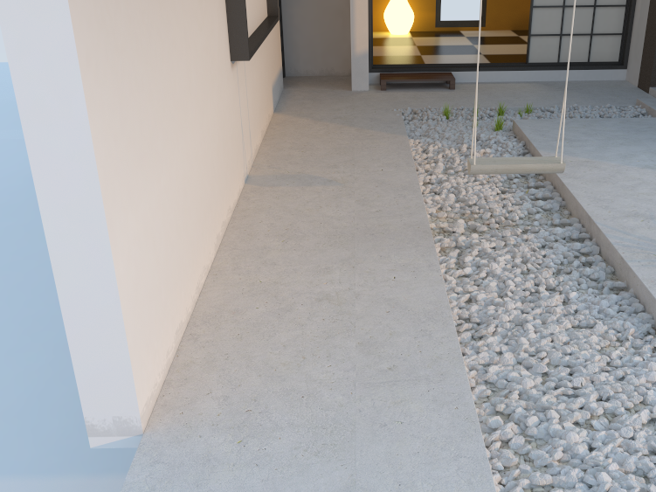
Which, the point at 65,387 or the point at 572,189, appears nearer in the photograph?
the point at 65,387

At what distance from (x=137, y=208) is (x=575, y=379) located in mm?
1596

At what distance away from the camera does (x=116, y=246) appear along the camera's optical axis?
2268 millimetres

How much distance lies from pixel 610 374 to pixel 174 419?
1.54m

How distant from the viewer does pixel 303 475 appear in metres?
2.23

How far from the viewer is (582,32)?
7626 millimetres

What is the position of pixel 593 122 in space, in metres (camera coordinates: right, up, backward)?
(2.01, 0.93, -5.84)

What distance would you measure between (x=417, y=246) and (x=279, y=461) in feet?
5.80

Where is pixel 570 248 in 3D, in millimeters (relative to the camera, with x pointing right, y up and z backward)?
(1218, -12, -3823)

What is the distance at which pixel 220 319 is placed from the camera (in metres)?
3.17

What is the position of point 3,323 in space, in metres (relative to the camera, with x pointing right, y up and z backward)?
(-1.95, -0.47, -4.73)

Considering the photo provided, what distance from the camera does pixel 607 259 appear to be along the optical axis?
370 centimetres

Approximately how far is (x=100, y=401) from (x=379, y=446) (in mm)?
880

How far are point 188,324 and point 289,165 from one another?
2.25 m

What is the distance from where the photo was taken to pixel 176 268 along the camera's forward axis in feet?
9.82

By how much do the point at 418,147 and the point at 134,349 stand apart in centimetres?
362

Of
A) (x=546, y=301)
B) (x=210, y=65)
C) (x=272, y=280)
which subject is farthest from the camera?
(x=210, y=65)

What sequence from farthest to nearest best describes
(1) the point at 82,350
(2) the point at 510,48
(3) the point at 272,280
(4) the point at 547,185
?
(2) the point at 510,48, (4) the point at 547,185, (3) the point at 272,280, (1) the point at 82,350

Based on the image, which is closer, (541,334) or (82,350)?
(82,350)

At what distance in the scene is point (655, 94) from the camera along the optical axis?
688 centimetres

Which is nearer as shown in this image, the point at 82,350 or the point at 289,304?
the point at 82,350

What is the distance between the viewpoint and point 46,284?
206 inches

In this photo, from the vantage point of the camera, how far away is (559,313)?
3189 mm
